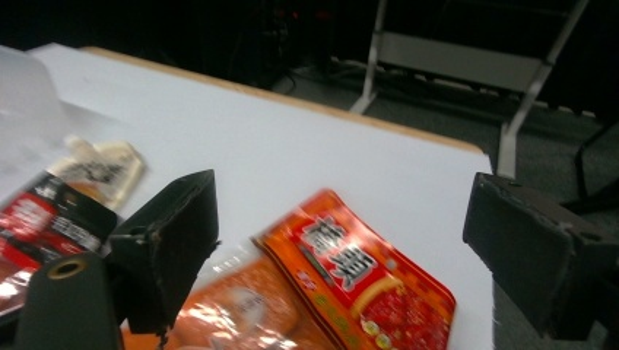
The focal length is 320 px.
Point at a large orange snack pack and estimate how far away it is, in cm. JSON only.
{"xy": [381, 304], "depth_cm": 22.7}
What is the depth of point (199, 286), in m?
0.250
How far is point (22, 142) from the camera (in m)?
0.343
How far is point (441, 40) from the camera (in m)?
1.665
